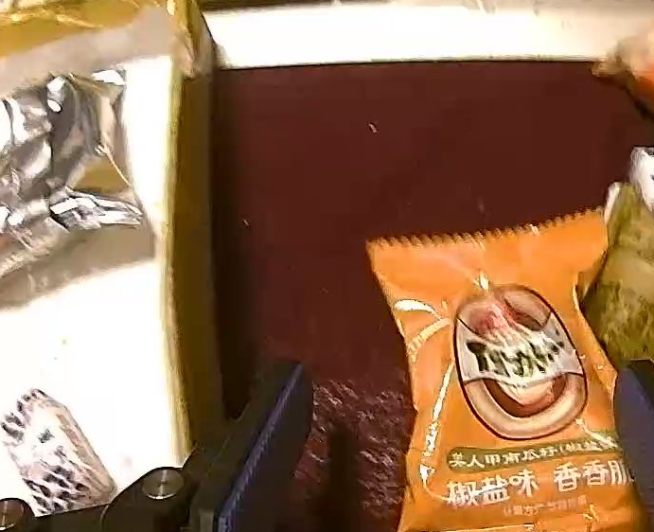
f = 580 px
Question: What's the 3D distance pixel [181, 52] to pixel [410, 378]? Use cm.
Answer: 11.4 centimeters

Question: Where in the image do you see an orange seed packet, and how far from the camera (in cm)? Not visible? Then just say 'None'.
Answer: [510, 396], 12.4 centimeters

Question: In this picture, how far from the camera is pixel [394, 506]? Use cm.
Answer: 13.4 centimeters

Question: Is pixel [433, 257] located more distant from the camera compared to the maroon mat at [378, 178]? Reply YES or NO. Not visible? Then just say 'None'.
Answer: NO

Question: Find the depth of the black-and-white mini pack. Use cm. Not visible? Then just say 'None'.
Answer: 13.9 centimeters

